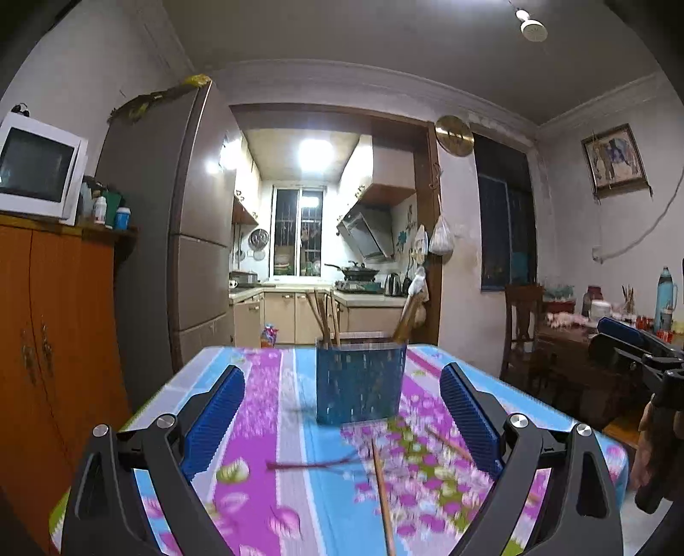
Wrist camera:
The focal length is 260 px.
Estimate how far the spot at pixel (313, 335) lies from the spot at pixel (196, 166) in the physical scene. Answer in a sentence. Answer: It comes to 274 centimetres.
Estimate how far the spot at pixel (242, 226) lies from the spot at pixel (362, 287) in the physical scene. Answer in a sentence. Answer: It comes to 210 centimetres.
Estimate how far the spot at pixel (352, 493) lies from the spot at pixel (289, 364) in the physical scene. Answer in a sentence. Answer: It comes to 47 centimetres.
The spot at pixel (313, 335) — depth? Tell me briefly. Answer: Around 335 centimetres.
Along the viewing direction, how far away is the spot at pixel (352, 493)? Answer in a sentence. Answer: It's about 24 centimetres away.
